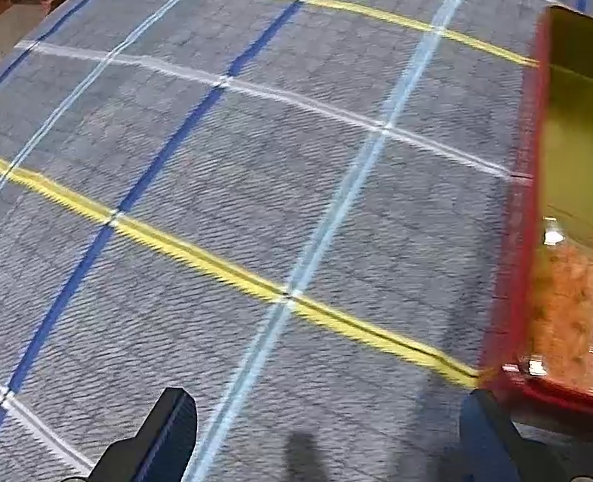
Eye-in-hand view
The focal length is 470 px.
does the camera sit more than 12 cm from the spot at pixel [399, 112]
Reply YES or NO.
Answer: YES
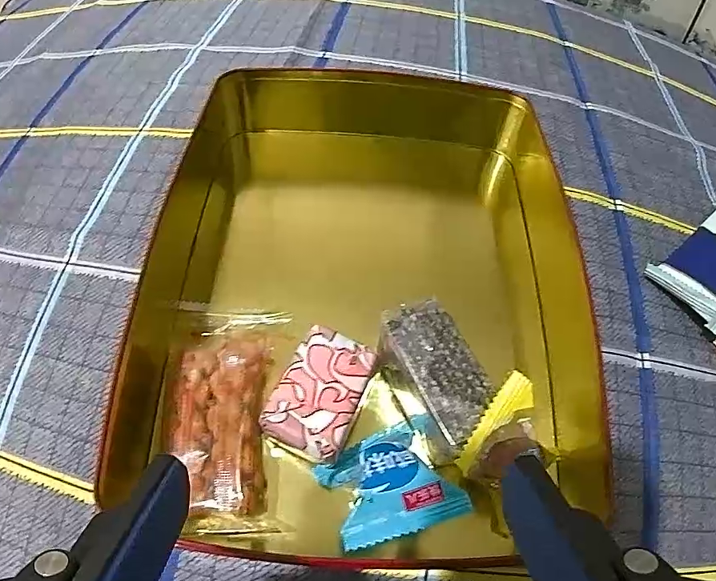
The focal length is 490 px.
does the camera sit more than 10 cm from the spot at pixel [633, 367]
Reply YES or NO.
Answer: YES
